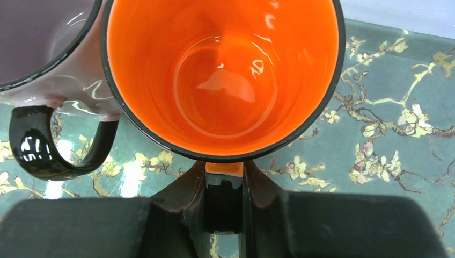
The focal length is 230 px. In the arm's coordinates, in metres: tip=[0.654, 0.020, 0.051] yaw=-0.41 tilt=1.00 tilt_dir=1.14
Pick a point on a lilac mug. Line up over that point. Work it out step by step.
Lilac mug: at (43, 37)
Spot straight below the gripper: (216, 155)
Offset right in the image ~ -0.115 m
Offset up in the image ~ 0.078 m
Image right, in the arm's axes = (cos(yaw), sin(yaw)) = (cos(-0.41), sin(-0.41)) = (0.917, -0.399)
Image up, in the arm's axes = (-sin(yaw), cos(yaw)) = (0.399, 0.917)
Move = offset right * image right + offset up * image up = -0.115 * (0.917, -0.399) + 0.078 * (0.399, 0.917) = (-0.074, 0.117) m
Goal = tip + move = (0.654, 0.020) + (-0.074, 0.117) = (0.580, 0.137) m
Distance to move = sqrt((-0.074)**2 + 0.117**2) = 0.138 m
Lined up to begin with (within 0.02 m)? 0.138 >= 0.02, so no
